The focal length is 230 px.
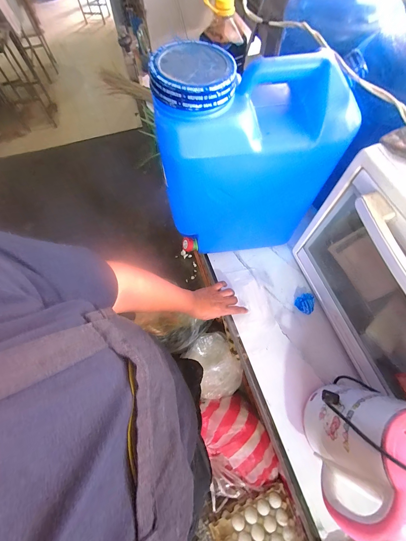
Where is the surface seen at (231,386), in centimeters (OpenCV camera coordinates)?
(12.2, 50.0, 100.1)

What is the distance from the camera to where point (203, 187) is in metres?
0.444

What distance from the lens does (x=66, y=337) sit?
17.7 cm

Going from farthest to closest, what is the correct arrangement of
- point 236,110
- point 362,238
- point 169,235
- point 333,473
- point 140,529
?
point 169,235 → point 362,238 → point 333,473 → point 236,110 → point 140,529

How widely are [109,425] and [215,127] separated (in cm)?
37.4

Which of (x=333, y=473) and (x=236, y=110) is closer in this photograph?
(x=236, y=110)

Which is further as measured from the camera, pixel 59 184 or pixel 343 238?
pixel 59 184

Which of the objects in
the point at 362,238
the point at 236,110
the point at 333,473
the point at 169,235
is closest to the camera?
the point at 236,110

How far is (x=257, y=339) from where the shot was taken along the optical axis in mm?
584

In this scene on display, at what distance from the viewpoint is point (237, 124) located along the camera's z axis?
337 millimetres

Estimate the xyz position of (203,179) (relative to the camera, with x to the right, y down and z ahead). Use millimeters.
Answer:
(1, -166, 423)

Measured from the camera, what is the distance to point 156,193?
1587mm

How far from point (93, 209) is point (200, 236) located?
50.43 inches

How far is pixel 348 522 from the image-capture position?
30.7 cm

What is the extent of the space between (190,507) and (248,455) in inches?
32.36

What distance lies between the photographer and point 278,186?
0.465 m

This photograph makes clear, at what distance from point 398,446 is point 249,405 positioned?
91.2cm

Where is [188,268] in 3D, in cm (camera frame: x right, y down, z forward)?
(-8.8, -1.1, 142.4)

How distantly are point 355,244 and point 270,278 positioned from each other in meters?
0.214

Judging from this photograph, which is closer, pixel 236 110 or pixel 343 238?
pixel 236 110

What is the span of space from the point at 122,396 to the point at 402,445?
0.342 m

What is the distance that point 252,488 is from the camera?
2.809ft

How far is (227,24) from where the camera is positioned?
0.727 m
